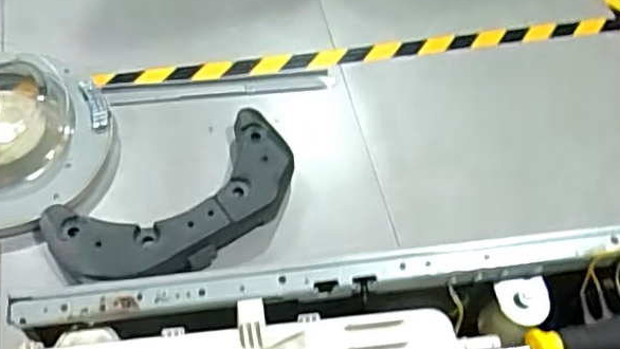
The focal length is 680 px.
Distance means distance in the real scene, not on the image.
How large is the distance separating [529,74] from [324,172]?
462 millimetres

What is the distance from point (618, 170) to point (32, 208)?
1.102 meters

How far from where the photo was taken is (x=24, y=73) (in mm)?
1284

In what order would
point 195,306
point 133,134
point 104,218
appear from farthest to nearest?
point 133,134, point 104,218, point 195,306

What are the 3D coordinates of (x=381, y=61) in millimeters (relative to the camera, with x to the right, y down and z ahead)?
(147, -234, 1430)

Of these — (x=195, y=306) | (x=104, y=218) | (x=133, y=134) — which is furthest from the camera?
(x=133, y=134)

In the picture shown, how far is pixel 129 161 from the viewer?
130.1cm

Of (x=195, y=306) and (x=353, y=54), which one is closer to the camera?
(x=195, y=306)

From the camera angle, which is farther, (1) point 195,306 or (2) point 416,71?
(2) point 416,71

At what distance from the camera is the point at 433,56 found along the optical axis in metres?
1.425

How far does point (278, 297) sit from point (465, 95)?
1.045m

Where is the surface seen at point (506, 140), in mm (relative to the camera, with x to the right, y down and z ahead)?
(393, -69, 1390)

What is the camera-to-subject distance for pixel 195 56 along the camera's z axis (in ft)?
4.517

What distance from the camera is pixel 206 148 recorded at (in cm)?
132.3

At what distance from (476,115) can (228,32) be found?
1.748 feet

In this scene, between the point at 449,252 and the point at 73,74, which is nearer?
the point at 449,252

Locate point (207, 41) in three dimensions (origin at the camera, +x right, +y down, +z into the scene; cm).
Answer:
(-20.8, -27.0, 137.9)

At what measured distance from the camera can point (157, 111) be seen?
4.418 ft

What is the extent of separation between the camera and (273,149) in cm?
127.9

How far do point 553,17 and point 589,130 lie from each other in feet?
0.803

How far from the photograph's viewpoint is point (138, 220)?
120.6 cm

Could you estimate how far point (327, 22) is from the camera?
4.631 feet

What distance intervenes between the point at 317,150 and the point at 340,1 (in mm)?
319
